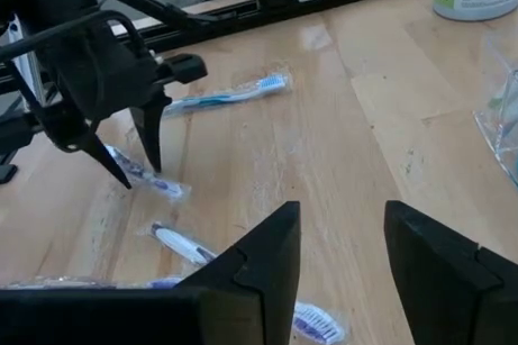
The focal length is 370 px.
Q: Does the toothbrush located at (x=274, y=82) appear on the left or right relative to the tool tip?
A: left
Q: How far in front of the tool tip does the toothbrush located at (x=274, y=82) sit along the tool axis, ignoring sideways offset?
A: 33 cm
